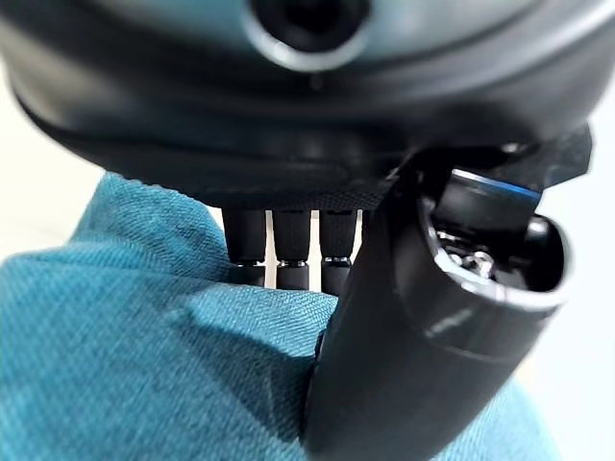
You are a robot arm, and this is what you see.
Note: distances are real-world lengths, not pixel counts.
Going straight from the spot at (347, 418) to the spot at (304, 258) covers 0.085 m.
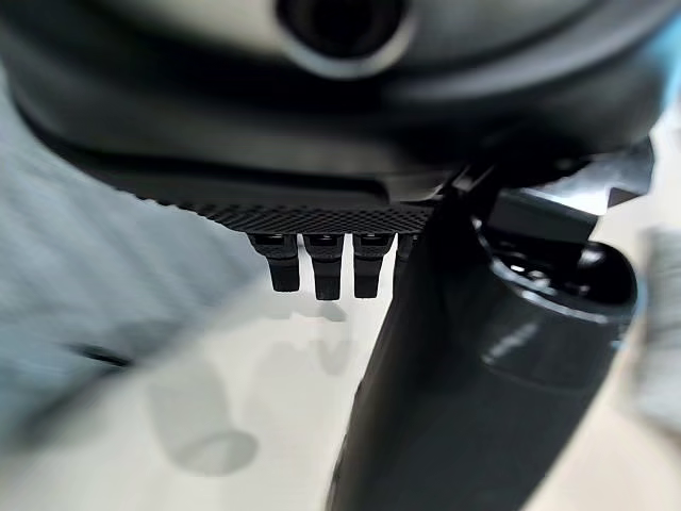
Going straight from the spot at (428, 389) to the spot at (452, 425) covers 0.008 m.
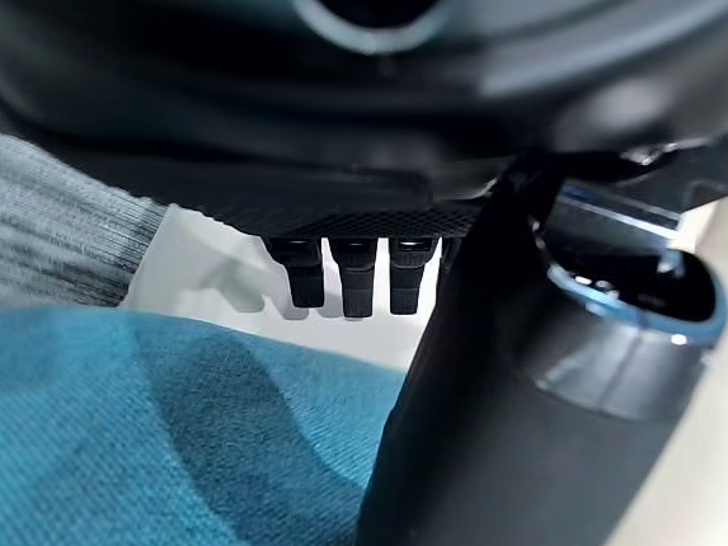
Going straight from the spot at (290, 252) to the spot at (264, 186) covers 0.061 m.
